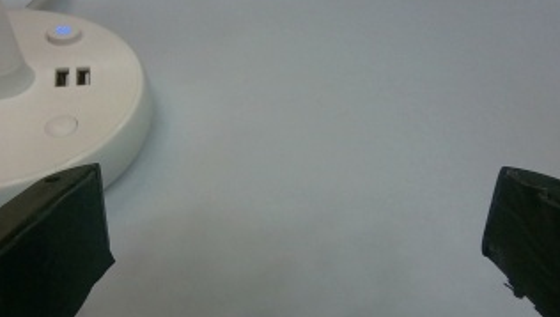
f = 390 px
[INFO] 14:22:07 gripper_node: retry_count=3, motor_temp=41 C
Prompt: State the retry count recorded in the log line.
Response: The retry count is 3.

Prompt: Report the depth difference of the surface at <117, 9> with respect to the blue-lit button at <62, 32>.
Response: about 3 in

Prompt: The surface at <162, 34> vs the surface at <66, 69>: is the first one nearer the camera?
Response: no

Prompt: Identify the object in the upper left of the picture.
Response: It is a round white base, probably of a lamp, with two USB ports and two round buttons.

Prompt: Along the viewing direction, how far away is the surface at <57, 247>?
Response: about 3 in

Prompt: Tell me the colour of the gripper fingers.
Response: The gripper fingers are black.

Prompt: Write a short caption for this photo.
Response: An open gripper reaches over a pale, bare surface beside a round white device base with USB ports.

